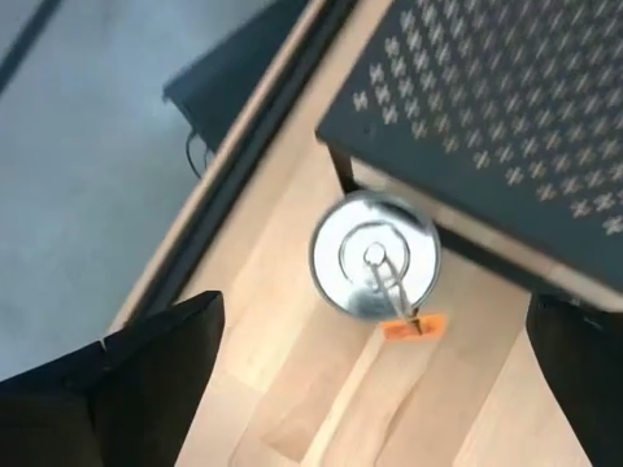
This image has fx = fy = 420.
Input: From this vantage point, how far off is the point at (566, 61)?
Output: 7.6 inches
Input: Compare the depth of the point at (375, 73) and the point at (42, 283); which is closer to the camera?
Output: The point at (375, 73)
Input: What is the distance between the camera and the point at (526, 116)?
Output: 7.5 inches
Input: Determine the distance from the point at (295, 288) to the point at (526, 116).
Output: 8.0 inches
Input: Checking: how far is the point at (475, 186) from my camera right now?
Output: 7.4 inches
Input: Between the point at (375, 73) and the point at (566, 61), how far is it?
Output: 3.6 inches
Input: The point at (5, 173) farther than the point at (295, 288) by?
Output: 40.1 inches
